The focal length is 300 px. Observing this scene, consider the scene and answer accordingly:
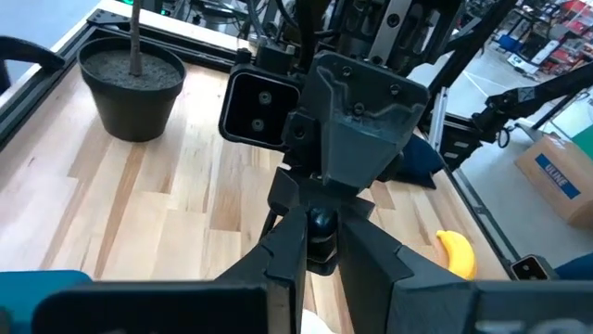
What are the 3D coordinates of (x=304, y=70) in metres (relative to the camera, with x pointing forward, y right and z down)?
(0.192, 0.004, -0.063)

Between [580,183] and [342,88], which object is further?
[580,183]

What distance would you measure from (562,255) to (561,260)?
7.2cm

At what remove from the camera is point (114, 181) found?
1.192 feet

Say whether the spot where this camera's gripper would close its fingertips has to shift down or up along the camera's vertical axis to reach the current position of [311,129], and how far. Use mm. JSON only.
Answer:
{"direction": "up", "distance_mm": 43}

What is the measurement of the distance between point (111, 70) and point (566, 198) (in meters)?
3.661

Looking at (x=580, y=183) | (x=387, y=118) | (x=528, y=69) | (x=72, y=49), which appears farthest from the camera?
(x=528, y=69)

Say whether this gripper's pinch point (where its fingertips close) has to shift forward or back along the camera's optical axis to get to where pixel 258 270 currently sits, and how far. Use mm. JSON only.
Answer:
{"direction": "back", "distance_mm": 48}

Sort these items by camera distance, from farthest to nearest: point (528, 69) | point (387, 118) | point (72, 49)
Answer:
point (528, 69)
point (72, 49)
point (387, 118)

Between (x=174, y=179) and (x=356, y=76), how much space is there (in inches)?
12.73

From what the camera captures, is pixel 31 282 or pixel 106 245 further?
pixel 106 245

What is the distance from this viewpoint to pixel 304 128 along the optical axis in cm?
17.8

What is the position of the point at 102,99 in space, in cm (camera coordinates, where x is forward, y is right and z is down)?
(35.6, -23.4, -8.4)

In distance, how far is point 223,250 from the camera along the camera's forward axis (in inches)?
13.81

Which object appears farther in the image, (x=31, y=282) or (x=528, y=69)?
(x=528, y=69)

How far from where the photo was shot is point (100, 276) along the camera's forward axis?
287mm

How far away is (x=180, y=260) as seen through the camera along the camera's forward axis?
1.066 ft

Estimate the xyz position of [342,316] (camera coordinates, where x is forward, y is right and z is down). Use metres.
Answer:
(0.347, 0.051, 0.170)

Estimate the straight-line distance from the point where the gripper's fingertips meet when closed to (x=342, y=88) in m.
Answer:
0.068

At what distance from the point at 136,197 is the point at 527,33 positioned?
18.798 ft

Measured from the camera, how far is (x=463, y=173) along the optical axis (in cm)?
266.5

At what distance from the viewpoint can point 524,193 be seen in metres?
2.819

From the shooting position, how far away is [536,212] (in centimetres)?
263.7

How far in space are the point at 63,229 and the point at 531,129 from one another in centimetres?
492.1

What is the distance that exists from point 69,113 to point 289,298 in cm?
48.5

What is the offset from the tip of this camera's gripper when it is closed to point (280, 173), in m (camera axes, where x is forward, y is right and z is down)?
(0.063, -0.020, -0.017)

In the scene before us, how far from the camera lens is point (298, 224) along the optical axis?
89 millimetres
